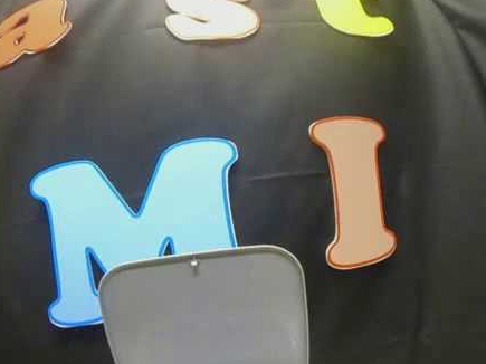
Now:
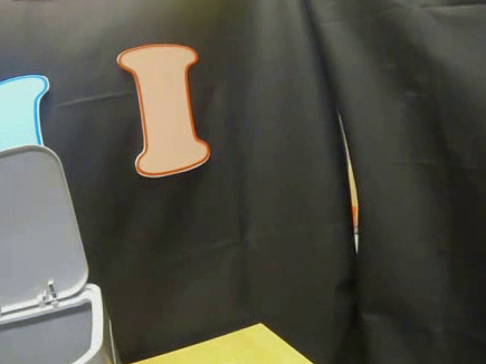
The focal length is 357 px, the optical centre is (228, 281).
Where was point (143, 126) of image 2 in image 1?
[335, 211]
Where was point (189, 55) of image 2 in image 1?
[377, 131]
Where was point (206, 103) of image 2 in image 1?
[393, 187]
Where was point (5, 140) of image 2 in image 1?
[191, 212]
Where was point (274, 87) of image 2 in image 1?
[457, 171]
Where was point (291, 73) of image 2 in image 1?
[472, 155]
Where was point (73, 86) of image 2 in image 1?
[262, 157]
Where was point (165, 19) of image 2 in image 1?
[347, 85]
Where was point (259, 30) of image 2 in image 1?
[437, 105]
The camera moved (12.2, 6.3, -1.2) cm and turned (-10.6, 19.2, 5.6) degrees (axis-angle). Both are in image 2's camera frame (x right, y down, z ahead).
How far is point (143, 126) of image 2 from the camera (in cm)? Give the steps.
In image 1: (335, 211)
Lens distortion: too large to triangulate
Depth ≈ 57.5 cm
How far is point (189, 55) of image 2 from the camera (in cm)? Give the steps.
In image 1: (377, 131)
Lens distortion: too large to triangulate
Depth ≈ 56.3 cm
